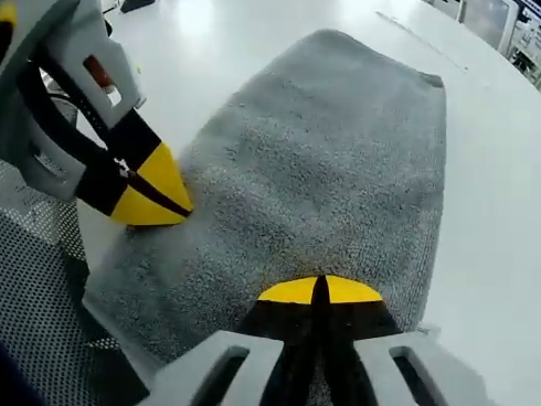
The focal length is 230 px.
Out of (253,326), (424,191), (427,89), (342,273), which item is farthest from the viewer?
(427,89)

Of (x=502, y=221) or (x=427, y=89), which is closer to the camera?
(x=502, y=221)

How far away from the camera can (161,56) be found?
22.5cm

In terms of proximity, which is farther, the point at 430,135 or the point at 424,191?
the point at 430,135

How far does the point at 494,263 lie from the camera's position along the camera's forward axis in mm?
124

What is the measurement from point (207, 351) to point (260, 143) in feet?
0.437

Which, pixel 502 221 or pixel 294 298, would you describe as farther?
pixel 502 221

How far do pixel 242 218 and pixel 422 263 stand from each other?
116 mm

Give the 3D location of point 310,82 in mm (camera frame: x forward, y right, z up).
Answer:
(193, 35, 111)

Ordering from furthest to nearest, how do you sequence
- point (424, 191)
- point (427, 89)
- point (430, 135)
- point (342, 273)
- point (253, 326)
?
point (427, 89) > point (430, 135) > point (424, 191) > point (342, 273) > point (253, 326)

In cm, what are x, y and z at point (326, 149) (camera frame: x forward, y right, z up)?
(15.7, 3.9, 3.7)

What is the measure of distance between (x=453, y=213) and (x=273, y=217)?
14.2 cm

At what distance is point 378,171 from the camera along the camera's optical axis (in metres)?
0.149

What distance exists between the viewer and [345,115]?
0.174 m

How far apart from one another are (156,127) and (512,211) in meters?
0.354

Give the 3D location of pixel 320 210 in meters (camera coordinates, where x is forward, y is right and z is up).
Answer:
(0.139, 0.030, -0.005)

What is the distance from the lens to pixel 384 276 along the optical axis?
0.393ft

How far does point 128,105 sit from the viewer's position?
0.284ft

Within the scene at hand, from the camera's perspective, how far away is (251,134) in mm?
163

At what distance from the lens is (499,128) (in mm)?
197

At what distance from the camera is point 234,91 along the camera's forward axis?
0.639 feet

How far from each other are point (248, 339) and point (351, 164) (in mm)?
127

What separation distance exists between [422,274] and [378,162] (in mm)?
85
